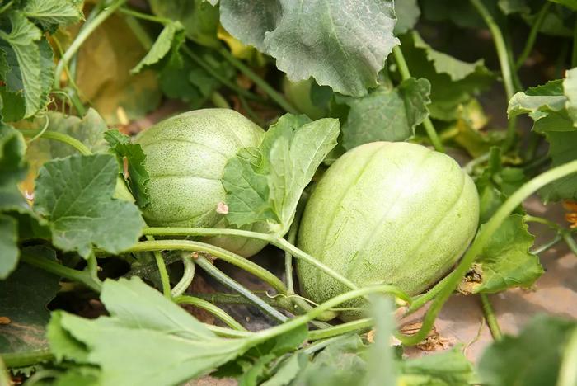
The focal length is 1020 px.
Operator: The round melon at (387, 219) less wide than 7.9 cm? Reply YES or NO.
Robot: NO
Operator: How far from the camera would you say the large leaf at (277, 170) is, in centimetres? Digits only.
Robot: 74.3
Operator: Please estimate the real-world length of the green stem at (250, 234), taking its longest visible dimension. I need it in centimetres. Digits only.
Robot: 16.4
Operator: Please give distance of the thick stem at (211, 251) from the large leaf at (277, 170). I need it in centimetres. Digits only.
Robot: 8.4
